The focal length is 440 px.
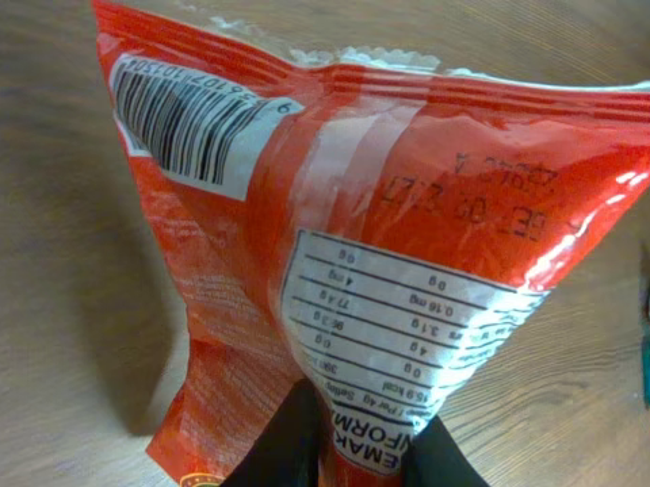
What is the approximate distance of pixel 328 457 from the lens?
0.244 feet

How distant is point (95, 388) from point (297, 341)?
10.2 cm

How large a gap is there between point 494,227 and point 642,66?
56.3 cm

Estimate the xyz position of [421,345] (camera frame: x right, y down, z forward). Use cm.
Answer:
(1.5, 1.5, 6.6)

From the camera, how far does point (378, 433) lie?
69 mm

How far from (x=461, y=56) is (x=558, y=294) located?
0.647ft

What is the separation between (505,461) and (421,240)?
0.285 meters

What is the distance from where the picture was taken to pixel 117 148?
0.488ft

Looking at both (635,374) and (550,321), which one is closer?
(550,321)

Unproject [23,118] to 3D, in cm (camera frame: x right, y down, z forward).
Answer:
(-8.9, -3.7, 13.4)

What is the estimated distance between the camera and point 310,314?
7.3 cm

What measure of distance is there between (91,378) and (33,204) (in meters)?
0.056

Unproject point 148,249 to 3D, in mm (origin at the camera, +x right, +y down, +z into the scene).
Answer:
(-60, 2, 154)

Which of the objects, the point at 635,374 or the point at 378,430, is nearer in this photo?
the point at 378,430

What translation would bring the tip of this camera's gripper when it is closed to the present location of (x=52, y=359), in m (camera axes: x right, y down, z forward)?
(-0.088, 0.001, 0.043)

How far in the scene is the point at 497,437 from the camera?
11.04 inches

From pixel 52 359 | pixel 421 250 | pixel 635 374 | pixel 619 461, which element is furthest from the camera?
pixel 635 374

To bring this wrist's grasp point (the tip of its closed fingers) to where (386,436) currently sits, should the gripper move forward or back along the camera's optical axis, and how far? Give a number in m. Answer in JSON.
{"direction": "back", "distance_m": 0.026}

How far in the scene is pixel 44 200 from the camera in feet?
0.449

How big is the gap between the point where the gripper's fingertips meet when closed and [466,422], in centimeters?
19.7

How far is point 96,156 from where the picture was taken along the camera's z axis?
14.5cm

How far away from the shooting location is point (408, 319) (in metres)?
0.066

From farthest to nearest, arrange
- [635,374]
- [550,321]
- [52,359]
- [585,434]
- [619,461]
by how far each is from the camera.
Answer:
1. [635,374]
2. [619,461]
3. [585,434]
4. [550,321]
5. [52,359]

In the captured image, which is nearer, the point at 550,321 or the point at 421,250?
the point at 421,250

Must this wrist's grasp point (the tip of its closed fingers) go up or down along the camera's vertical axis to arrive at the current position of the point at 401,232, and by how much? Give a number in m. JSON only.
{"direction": "up", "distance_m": 0.036}

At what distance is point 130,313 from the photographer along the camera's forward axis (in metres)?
0.151

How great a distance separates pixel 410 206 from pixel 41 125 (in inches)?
4.91
